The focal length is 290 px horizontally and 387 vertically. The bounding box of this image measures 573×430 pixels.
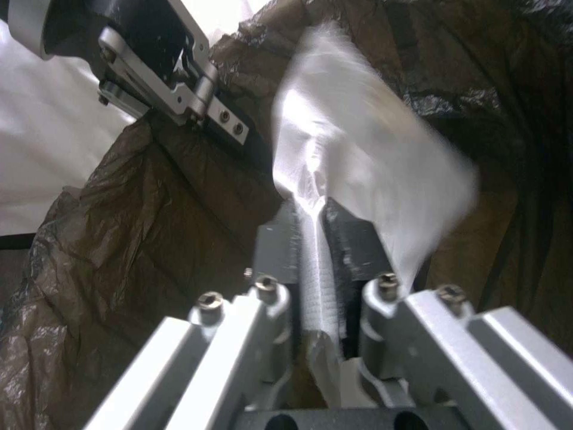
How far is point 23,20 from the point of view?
0.459 ft

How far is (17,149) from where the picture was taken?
1.185 feet

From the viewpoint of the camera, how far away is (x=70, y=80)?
35.8cm

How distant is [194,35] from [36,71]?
0.307m

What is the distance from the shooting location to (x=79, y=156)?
383 mm

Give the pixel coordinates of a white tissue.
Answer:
[358,156]

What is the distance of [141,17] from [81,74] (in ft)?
0.912

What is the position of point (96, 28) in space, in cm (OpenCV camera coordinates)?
(-10.2, -7.6, 15.3)

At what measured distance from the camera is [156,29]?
0.163 meters

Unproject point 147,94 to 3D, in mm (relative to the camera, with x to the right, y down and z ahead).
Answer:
(-84, -55, 172)

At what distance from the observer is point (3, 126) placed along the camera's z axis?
1.147ft

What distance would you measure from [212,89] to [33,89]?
310 millimetres

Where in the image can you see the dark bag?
(150, 227)

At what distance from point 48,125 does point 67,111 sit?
1.06 inches

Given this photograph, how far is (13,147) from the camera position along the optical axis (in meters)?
0.359

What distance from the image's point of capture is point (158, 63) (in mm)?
172
